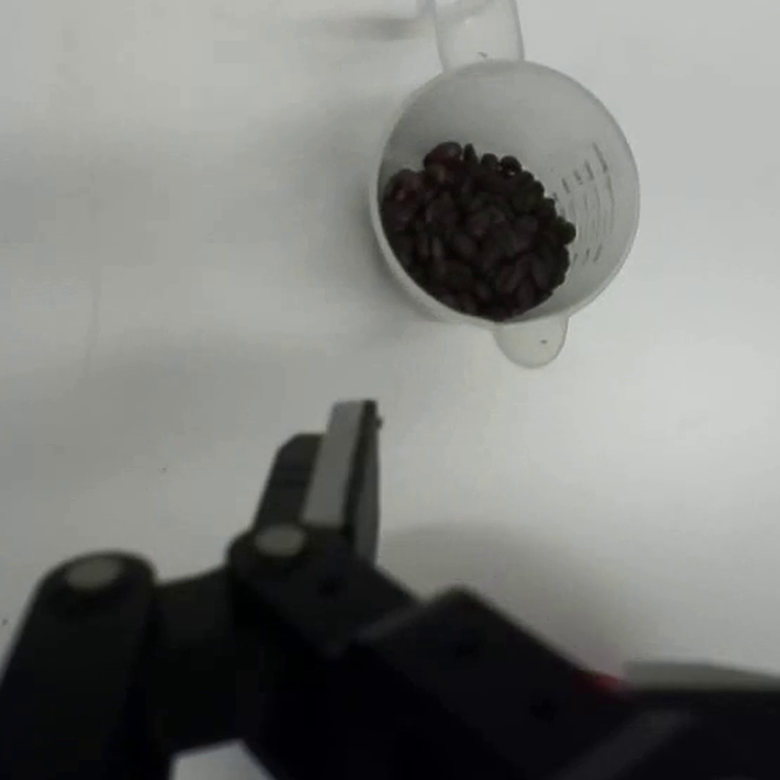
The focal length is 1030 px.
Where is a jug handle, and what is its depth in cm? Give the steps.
Location: (477, 24)
Endpoints: (431, 24), (516, 11)
Span in the image = sqrt((516 - 431)^2 + (24 - 11)^2) = 86 px
Physical span ≈ 3.4 cm
Distance = focal length * physical span / span in the image = 1030 * 3.4 / 86 = 40.7 cm
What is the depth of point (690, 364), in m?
0.410
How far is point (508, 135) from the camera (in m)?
0.376
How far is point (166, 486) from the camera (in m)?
0.376
